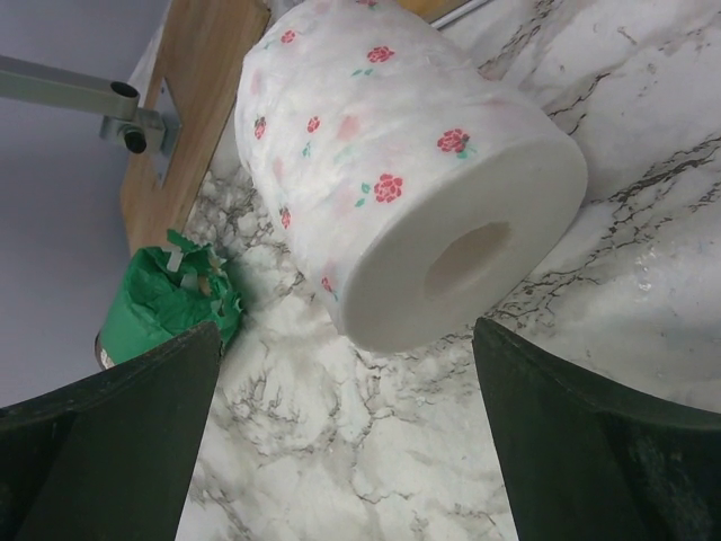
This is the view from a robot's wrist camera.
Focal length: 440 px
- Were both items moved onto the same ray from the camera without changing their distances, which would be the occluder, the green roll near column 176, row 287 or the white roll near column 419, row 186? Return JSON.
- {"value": "the white roll"}
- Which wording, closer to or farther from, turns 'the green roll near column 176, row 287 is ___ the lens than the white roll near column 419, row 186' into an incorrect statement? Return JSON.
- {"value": "closer to"}
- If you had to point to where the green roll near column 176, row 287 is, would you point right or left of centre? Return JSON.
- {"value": "left"}
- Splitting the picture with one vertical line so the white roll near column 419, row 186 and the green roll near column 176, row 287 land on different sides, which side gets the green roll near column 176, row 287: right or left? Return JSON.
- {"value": "left"}
